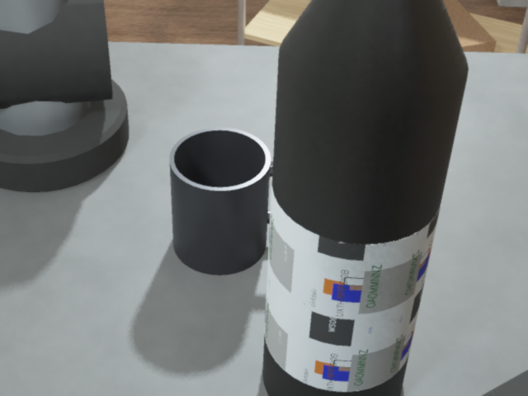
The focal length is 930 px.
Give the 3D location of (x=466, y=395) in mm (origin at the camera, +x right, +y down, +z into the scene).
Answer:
(125, 122, 573)

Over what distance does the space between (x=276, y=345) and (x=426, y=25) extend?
21.6cm

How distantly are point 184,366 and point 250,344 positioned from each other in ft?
0.149

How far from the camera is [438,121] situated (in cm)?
41.1

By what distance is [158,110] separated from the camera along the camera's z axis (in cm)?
78.8

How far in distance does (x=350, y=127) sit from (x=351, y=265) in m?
0.083

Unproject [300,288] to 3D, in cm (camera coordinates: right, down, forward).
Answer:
(1.9, 4.7, 48.2)

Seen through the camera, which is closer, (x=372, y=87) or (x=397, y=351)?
(x=372, y=87)

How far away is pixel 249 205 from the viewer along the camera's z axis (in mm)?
611

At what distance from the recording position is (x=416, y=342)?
60.4 centimetres

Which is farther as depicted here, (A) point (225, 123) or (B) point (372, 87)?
(A) point (225, 123)

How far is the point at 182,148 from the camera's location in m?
0.634

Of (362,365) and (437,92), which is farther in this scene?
(362,365)

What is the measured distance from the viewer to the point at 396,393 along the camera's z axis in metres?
0.554

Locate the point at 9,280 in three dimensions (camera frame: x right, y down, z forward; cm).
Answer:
(-17.4, 5.6, 63.4)

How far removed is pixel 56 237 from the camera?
66.8 centimetres

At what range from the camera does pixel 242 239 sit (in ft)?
2.059

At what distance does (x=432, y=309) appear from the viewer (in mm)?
626

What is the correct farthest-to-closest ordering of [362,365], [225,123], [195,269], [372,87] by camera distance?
[225,123]
[195,269]
[362,365]
[372,87]

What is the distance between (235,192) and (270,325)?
10.4 centimetres

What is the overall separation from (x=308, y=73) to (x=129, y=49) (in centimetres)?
48.3

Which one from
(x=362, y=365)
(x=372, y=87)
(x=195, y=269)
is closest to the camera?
(x=372, y=87)

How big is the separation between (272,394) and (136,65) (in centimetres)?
38.7
